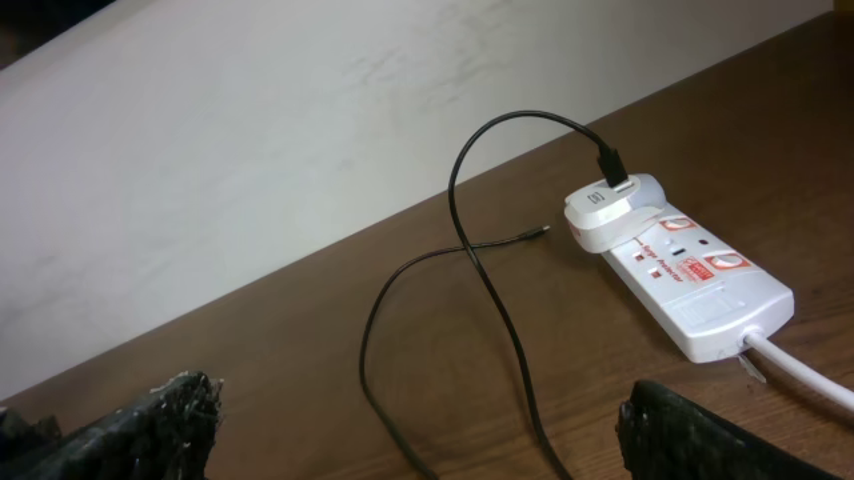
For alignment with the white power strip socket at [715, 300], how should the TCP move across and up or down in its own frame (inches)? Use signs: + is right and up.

+6.8, -2.7

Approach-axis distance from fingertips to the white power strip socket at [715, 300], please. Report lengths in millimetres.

145

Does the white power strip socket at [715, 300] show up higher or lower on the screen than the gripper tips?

higher

